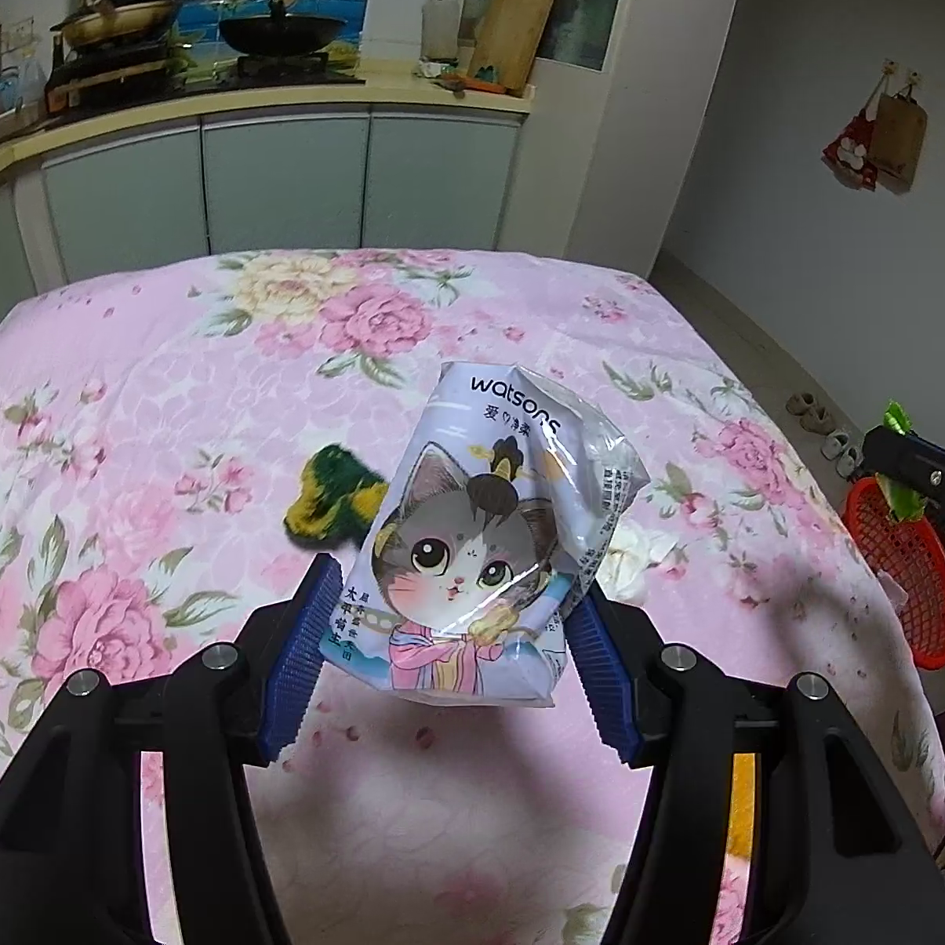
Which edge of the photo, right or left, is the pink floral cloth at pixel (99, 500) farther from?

Right.

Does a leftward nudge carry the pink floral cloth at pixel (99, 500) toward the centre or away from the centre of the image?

Away from the centre.

